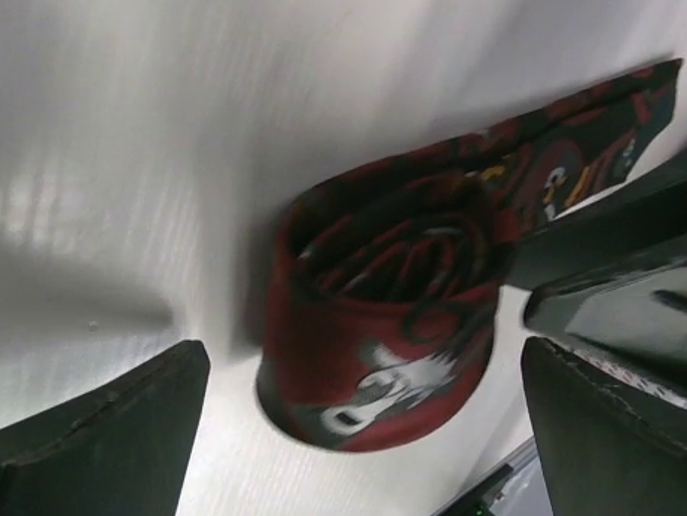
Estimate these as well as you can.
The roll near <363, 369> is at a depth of 142 millimeters.
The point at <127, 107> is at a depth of 108 millimeters.
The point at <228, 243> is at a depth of 145 millimeters.
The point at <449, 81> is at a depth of 177 millimeters.
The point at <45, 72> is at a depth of 95 millimeters.
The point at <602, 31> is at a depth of 236 millimeters.
